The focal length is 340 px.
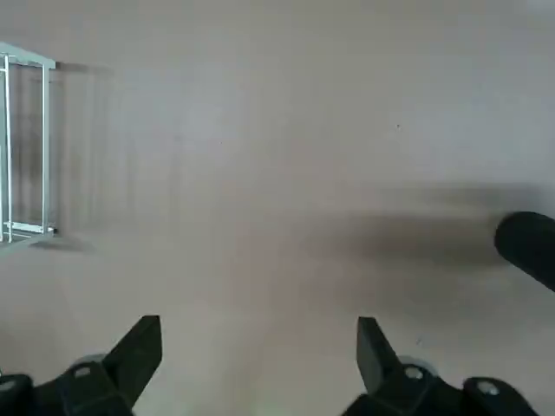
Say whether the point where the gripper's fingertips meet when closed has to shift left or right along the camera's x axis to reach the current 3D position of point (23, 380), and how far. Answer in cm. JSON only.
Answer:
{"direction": "left", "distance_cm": 6.7}

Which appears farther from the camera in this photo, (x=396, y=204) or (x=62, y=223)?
(x=62, y=223)

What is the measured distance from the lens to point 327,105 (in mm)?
562

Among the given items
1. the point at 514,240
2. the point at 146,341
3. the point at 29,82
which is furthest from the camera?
the point at 29,82

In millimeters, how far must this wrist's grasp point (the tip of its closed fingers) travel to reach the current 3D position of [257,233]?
455

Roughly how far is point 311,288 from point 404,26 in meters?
0.468

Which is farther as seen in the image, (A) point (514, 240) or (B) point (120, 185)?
(B) point (120, 185)

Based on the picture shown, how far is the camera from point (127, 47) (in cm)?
56.2

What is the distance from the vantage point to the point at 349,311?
62.8cm

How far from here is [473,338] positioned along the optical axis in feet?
2.044

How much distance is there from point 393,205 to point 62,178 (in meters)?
0.600

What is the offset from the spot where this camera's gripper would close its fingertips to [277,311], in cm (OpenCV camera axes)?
(0.5, 13.6, 48.0)

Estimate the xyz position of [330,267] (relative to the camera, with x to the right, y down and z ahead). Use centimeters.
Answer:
(9.4, 10.0, 61.4)

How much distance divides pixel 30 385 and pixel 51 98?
63.8 centimetres

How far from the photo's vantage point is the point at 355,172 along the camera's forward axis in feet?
1.903

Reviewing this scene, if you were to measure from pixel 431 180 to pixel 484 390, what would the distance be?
0.539 metres

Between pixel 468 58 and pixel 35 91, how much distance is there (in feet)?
2.407

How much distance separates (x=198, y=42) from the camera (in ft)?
1.820

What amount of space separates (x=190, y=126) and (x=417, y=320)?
1.774 feet

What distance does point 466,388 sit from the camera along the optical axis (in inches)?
3.65

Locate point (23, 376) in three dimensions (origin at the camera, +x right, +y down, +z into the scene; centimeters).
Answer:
(-7.4, 4.8, 9.7)

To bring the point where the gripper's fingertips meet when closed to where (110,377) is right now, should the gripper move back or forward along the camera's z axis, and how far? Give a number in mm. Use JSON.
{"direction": "back", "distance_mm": 51}

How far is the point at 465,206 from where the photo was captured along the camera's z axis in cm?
57.9

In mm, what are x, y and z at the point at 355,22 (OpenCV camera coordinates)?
(122, -306, 535)

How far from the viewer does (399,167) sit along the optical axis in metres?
0.574

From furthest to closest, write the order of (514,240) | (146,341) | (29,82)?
(29,82)
(514,240)
(146,341)
